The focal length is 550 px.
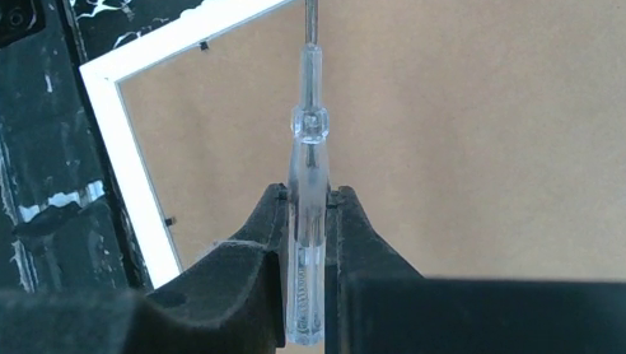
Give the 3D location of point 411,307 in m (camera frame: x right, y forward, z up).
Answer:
(0.006, 0.034, -0.008)

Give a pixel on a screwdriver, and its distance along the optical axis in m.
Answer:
(309, 133), 0.138 m

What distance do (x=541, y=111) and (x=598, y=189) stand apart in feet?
0.16

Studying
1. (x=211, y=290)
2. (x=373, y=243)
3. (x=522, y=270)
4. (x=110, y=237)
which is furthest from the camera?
(x=110, y=237)

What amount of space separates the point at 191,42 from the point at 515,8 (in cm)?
18.4

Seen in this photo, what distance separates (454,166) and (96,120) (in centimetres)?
22.9

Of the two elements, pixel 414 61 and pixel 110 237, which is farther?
pixel 110 237

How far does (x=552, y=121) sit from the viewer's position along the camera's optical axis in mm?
281

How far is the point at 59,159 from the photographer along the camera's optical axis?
368mm

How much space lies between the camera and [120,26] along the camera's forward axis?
0.36m

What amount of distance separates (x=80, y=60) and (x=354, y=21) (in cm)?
18.9

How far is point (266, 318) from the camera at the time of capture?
0.229ft

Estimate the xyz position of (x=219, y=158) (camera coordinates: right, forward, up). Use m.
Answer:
(-0.053, 0.319, 0.011)

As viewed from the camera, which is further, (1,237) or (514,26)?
(1,237)

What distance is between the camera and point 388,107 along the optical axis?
29.9 centimetres

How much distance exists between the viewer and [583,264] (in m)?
0.28

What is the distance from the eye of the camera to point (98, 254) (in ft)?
1.18

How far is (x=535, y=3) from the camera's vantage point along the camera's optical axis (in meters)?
0.28
